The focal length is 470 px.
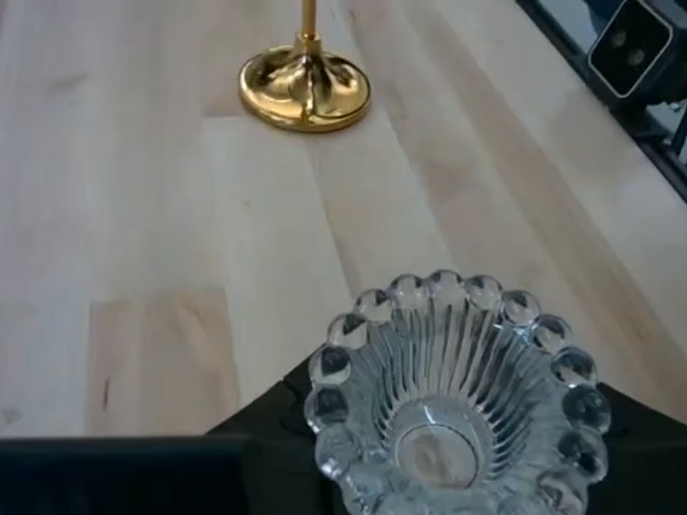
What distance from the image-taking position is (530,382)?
7.6 centimetres

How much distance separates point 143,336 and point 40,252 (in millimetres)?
53

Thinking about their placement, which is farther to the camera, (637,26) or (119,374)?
(637,26)

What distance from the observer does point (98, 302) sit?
0.557 feet

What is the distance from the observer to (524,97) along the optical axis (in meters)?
0.30

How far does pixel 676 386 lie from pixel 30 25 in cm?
35.9

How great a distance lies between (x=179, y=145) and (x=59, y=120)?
53mm

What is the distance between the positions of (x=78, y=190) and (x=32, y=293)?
0.05 m

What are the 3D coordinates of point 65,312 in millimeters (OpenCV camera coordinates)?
(-95, 19, 166)

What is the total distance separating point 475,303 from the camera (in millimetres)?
84

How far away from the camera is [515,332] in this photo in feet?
0.27

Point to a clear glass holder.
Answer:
(454, 385)

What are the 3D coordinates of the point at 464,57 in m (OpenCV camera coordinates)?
(0.085, -0.140, 0.320)

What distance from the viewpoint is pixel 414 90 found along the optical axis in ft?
0.93

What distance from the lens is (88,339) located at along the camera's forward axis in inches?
6.34

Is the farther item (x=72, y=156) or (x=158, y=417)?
(x=72, y=156)

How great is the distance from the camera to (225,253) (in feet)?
0.62

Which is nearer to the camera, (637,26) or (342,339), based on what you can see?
(342,339)
